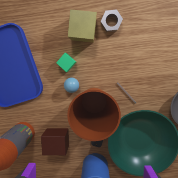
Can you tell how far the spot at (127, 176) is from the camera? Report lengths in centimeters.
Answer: Maybe 41.7 cm.
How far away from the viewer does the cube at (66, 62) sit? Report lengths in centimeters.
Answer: Somewhere near 35.3 cm.
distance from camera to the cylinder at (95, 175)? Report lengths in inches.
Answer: Depth: 12.9 in.
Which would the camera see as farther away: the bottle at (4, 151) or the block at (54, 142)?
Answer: That's the block.
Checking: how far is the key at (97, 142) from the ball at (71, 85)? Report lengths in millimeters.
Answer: Approximately 155 mm.
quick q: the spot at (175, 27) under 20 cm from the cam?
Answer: No
